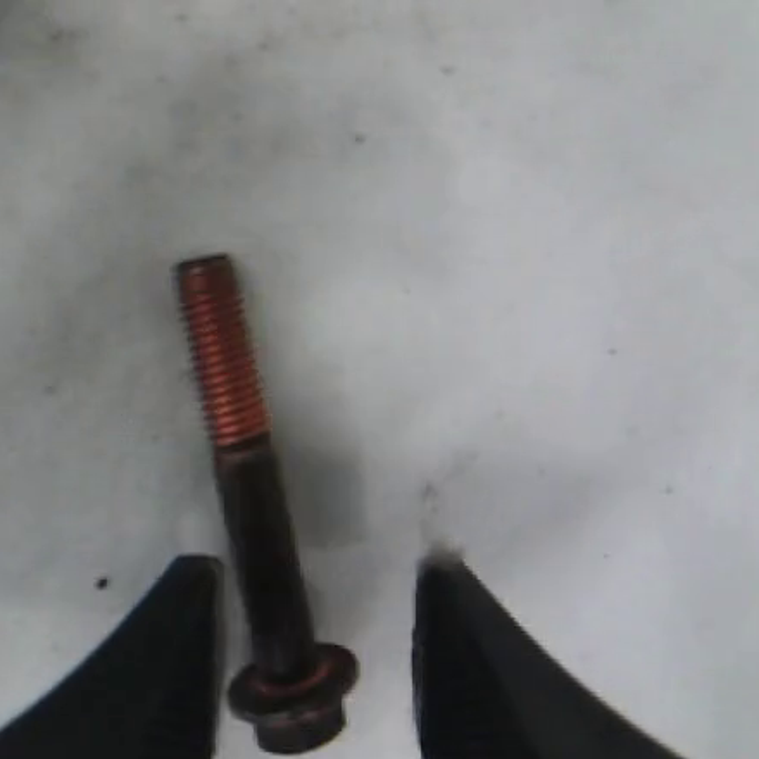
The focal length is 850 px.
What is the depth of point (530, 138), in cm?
13.5
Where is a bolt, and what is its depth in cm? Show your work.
Position in the image: (290, 694)
Opposite edges: (249, 335), (301, 752)
Span in pixels = sqrt((301 - 249)^2 + (752 - 335)^2) = 420 px
Physical span: about 5.8 cm
Depth = focal length * physical span / span in pixels = 850 * 5.8 / 420 = 11.7 cm
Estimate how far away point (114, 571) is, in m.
0.125
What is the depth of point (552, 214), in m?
0.139
